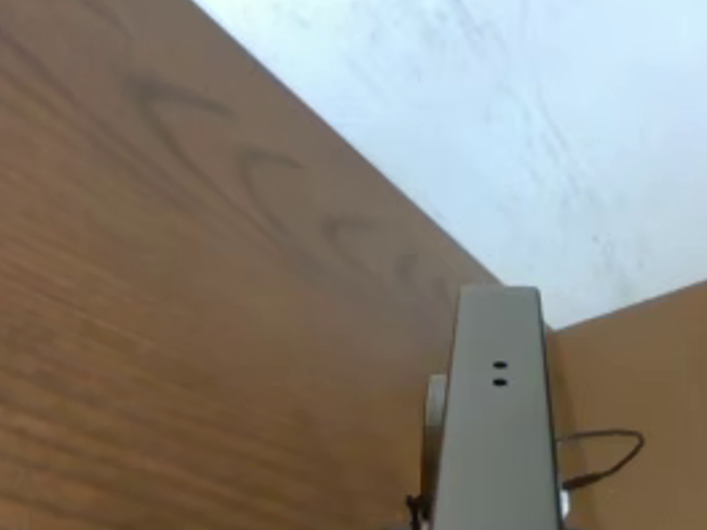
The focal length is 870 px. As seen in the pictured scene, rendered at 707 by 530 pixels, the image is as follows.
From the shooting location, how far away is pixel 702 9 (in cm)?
63.4

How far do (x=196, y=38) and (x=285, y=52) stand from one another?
8.3 cm

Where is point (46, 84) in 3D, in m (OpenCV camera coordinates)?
(-0.135, -0.081, 0.422)

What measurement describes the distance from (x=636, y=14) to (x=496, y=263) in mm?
423

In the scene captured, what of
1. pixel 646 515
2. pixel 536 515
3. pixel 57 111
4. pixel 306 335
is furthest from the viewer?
pixel 646 515

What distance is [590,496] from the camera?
1.119m

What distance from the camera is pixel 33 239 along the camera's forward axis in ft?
1.256

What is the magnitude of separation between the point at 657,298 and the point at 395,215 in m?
0.539

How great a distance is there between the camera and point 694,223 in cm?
97.4

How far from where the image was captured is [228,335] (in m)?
0.490

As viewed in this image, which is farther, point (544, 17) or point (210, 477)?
point (544, 17)

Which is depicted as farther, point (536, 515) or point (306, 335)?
point (306, 335)

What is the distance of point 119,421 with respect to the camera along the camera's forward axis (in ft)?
1.285

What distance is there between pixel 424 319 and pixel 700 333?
517 millimetres

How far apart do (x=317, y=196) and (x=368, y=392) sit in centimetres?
14.7

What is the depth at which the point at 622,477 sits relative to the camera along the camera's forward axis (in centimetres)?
110.2

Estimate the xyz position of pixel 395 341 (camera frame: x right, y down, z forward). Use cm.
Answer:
(3.5, 6.1, 69.9)

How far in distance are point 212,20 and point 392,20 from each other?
0.120 metres

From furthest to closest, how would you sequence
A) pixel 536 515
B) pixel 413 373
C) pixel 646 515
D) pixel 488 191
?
pixel 646 515
pixel 488 191
pixel 413 373
pixel 536 515

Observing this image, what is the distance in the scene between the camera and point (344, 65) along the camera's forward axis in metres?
0.653

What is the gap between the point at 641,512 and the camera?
1075 millimetres

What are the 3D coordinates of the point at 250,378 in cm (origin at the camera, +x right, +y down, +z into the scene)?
(-5.4, 6.2, 49.2)

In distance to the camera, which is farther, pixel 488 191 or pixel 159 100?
pixel 488 191
